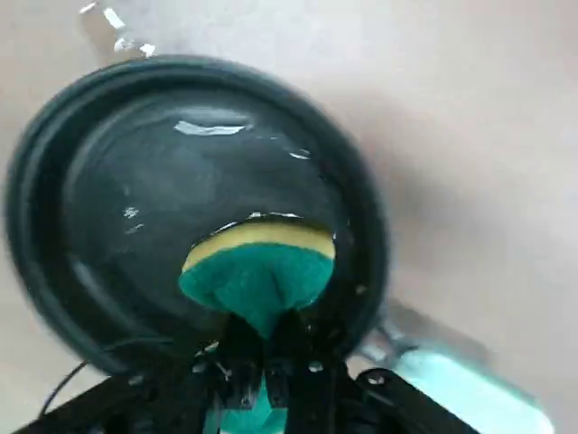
Could you check if pixel <454, 56> is closer to the camera than 20 centimetres?

Yep

If I'm looking through this camera, how far away is pixel <442, 300>? I need it in centimetres.

The camera is 17.7 centimetres from pixel <442, 300>.

Which is closer to the camera if you compare pixel <515, 39> and pixel <500, 325>?

That would be pixel <515, 39>.

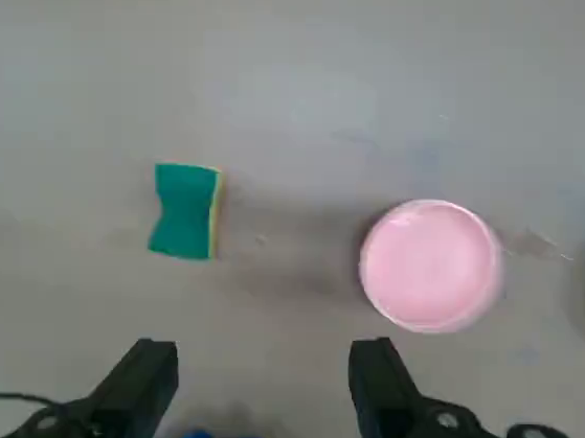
Could you check if pixel <374, 110> is closer to the camera than 30 centimetres?

Nope

If I'm looking through this camera, how far away is pixel <117, 141>? I need it in centimetres.

The camera is 45.5 centimetres from pixel <117, 141>.

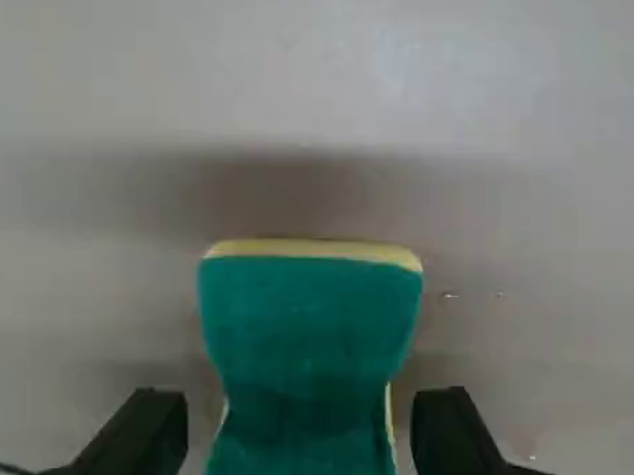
Could you check if pixel <581, 126> is closer to the camera than 20 centimetres?

Yep

If I'm looking through this camera, how far away is pixel <300, 166>? I need it in centimetres.

The camera is 17.9 centimetres from pixel <300, 166>.

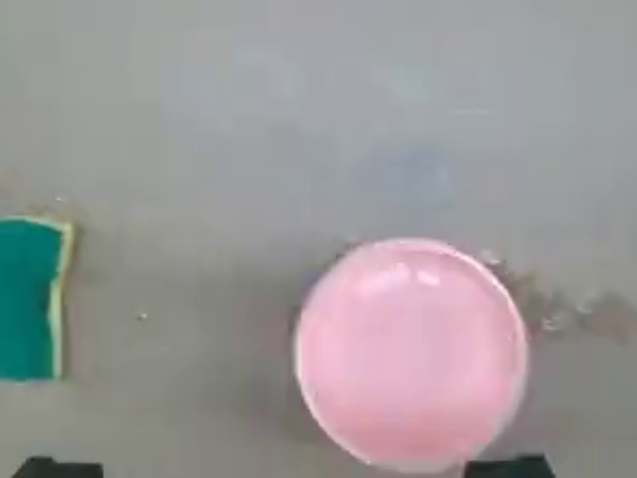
Could you check if pixel <545, 272> is closer to the camera than 85 centimetres?

Yep

If I'm looking through this camera, how far away is pixel <274, 16>? I need it in centimetres.

The camera is 52.8 centimetres from pixel <274, 16>.

